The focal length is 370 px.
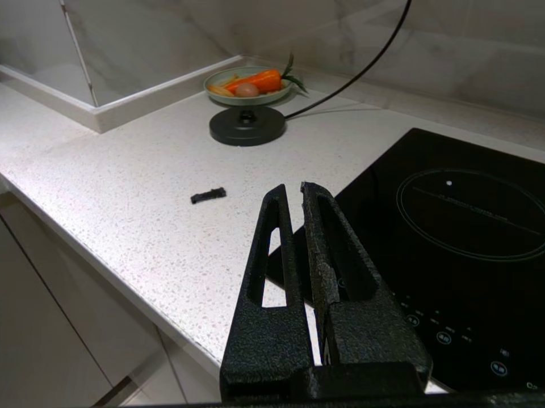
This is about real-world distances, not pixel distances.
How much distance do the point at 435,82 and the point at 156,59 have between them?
0.54 m

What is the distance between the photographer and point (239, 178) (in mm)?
558

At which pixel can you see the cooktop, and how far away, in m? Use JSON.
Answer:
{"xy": [480, 255], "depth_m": 0.412}

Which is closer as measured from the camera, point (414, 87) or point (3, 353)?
point (414, 87)

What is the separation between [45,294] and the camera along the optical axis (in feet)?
2.52

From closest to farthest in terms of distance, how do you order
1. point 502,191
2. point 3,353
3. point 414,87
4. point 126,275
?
point 126,275, point 502,191, point 414,87, point 3,353

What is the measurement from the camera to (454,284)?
38.2 centimetres

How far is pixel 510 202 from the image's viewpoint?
483 mm

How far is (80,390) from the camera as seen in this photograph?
37.63 inches

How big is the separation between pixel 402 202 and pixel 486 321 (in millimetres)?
186

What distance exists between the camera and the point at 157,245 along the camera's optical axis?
1.478ft

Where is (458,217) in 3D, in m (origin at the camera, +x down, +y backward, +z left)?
(0.017, -0.462, -0.236)

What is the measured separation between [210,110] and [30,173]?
0.34 meters

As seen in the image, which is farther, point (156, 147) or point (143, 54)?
point (143, 54)

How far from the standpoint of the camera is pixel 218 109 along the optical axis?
758 mm

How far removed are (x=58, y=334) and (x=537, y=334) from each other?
0.90 metres

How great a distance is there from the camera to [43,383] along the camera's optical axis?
850 millimetres

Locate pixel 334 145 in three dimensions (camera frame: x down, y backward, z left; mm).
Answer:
(-99, -622, -105)
